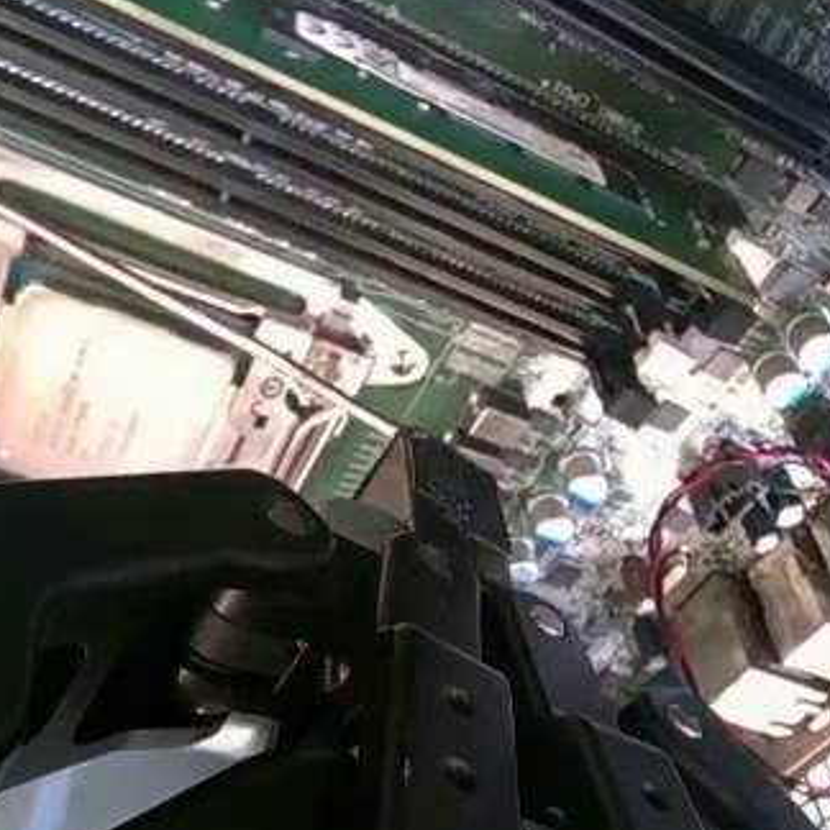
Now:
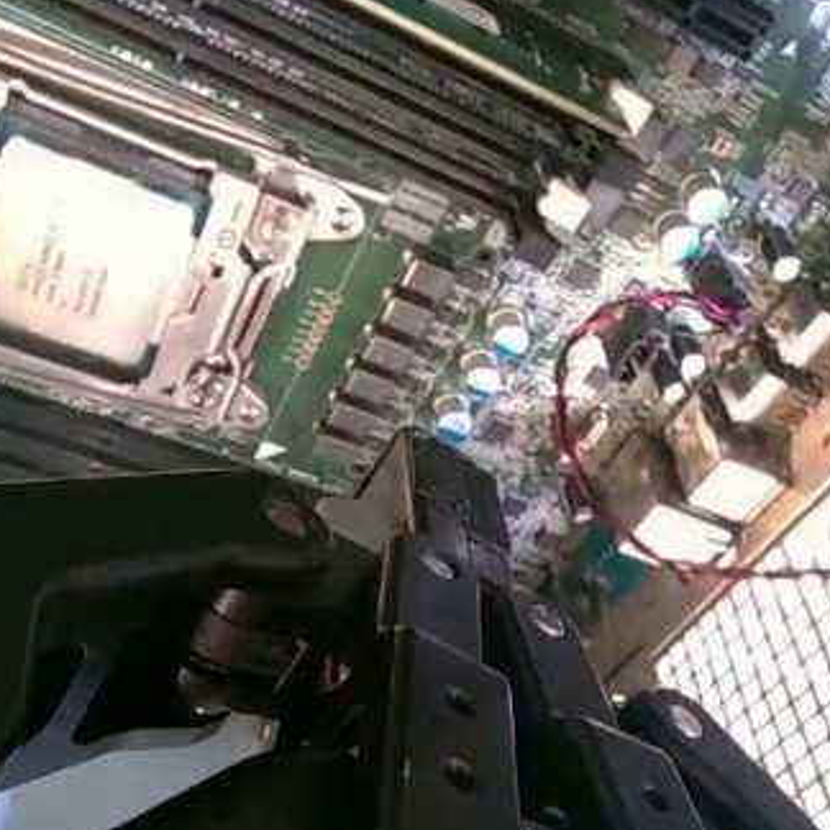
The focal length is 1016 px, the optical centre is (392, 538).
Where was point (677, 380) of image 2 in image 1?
[772, 530]
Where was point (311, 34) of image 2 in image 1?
[375, 169]
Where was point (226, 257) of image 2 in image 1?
[271, 406]
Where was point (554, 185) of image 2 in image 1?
[652, 338]
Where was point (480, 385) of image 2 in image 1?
[551, 535]
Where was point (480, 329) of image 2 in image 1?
[551, 472]
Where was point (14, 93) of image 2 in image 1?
[31, 237]
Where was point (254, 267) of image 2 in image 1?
[302, 415]
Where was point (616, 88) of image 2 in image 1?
[733, 238]
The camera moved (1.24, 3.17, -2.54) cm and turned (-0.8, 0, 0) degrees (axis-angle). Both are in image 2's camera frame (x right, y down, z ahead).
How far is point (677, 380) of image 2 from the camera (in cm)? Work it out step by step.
In image 1: (772, 530)
Lens distortion: small
Corrected for the turn = (772, 530) rotated by (0.8, 0, 0) degrees = (772, 516)
Disparity in y = 516 − 380 = 136 px
Pixels from centre = 516 − 538 = -22 px
Depth = (focal length × move down − pixels from centre × move ahead) / disparity = (1016 × 3.17 − (-22) × (-2.54)) / 136 = (3220.72 − 55.88) / 136 = 3164.84 / 136 = 23.3 cm
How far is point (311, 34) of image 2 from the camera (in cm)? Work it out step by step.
In image 1: (375, 169)
Lens distortion: small
Corrected for the turn = (375, 169) rotated by (0.8, 0, 0) degrees = (375, 153)
Disparity in y = 153 − 34 = 119 px
Pixels from centre = 153 − 538 = -385 px
Depth = (focal length × move down − pixels from centre × move ahead) / disparity = (1016 × 3.17 − (-385) × (-2.54)) / 119 = (3220.72 − 977.9) / 119 = 2242.82 / 119 = 18.8 cm
